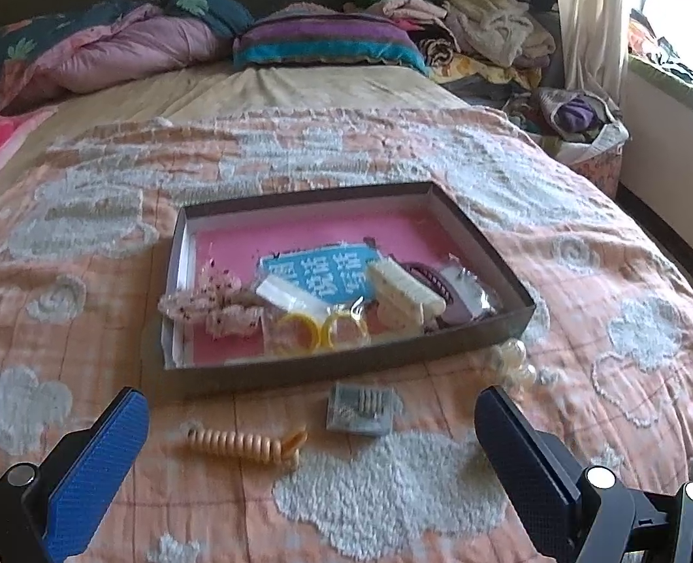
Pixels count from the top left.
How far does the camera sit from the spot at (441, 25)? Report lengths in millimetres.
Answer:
1447 mm
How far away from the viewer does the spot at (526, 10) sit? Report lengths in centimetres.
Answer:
152.5 cm
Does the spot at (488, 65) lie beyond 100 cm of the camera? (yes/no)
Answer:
Yes
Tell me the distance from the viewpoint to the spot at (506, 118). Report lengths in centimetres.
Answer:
82.0 cm
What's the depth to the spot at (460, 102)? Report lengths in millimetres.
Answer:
919 mm
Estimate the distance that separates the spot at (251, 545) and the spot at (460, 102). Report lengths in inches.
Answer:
39.5 in
